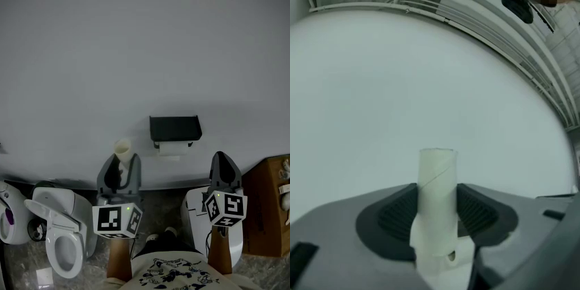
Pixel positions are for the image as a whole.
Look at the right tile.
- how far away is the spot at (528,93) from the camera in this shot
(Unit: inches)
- 34.8 in
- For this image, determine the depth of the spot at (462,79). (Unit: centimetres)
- 47.1 cm
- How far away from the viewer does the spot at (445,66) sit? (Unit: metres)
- 0.460 m
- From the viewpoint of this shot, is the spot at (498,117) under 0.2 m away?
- nope
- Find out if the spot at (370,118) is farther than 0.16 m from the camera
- yep
